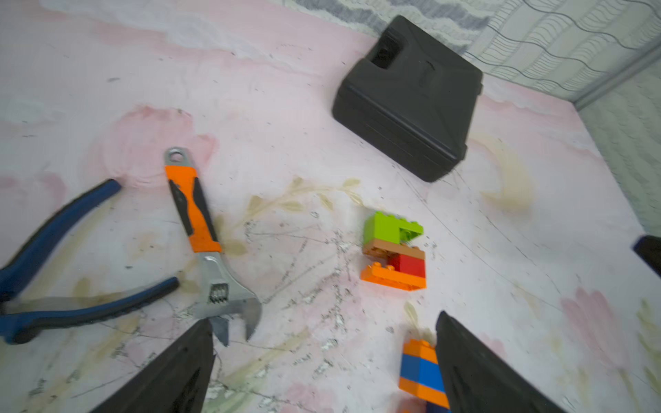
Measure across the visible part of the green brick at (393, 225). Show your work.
Actual size ≈ 2.9 cm
Opposite edges: (393, 215), (393, 242)
Size in the image = 242 - 215 = 27 px
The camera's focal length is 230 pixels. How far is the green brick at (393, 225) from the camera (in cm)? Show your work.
Depth = focal length × actual size / size in the image = 230 × 2.9 / 27 = 24.7 cm
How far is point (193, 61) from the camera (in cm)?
32.2
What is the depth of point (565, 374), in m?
0.285
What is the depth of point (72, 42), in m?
0.283
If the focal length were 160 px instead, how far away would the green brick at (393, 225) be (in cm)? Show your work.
Depth = focal length × actual size / size in the image = 160 × 2.9 / 27 = 17.2 cm
